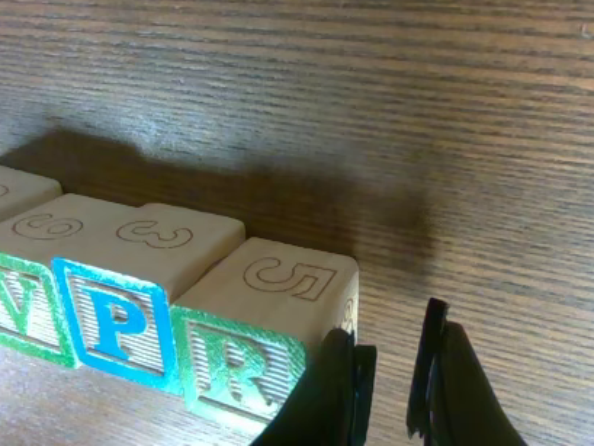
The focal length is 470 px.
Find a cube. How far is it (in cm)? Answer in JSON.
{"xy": [7, 254], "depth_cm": 10.5}
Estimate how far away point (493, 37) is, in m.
0.086
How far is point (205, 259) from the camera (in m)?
0.105
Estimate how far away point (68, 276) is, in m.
0.101
